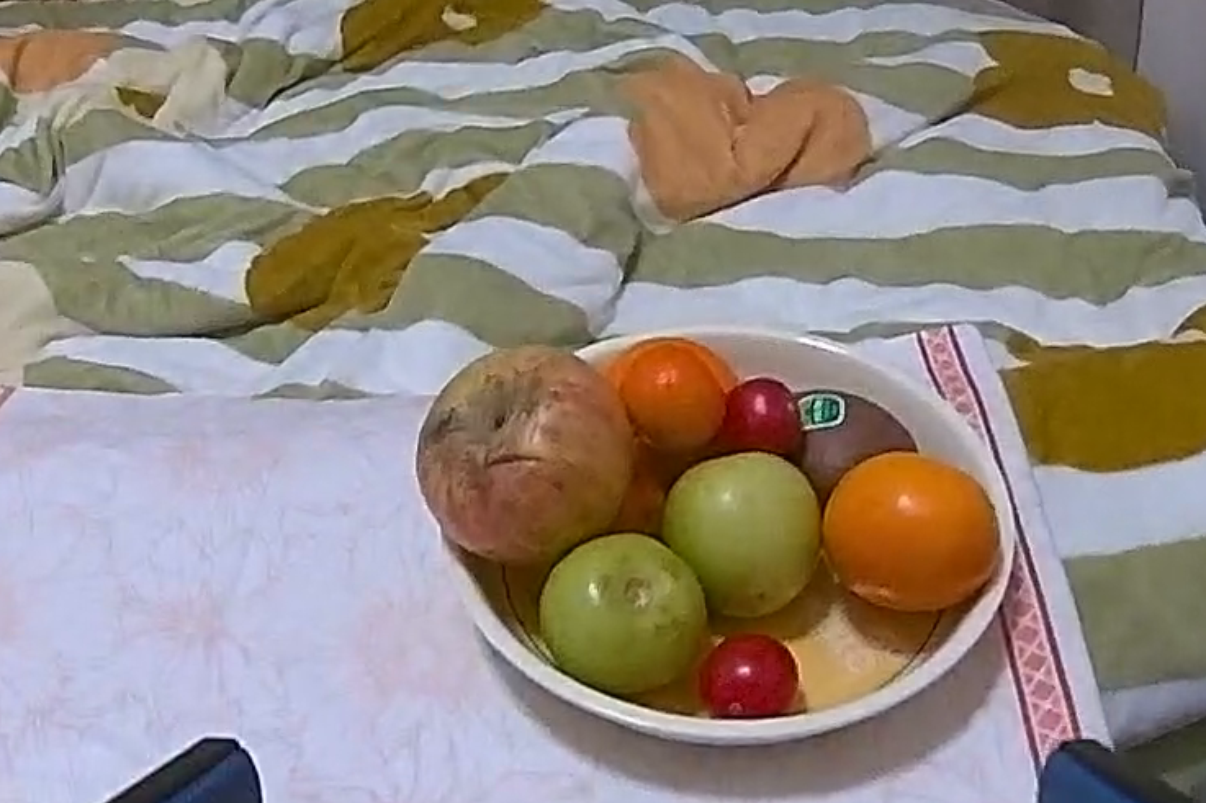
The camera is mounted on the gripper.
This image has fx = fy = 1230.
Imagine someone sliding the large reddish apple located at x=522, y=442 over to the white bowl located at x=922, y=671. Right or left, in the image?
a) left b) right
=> b)
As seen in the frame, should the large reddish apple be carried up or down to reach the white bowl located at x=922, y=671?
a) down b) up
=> a)
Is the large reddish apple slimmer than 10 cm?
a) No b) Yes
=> b)
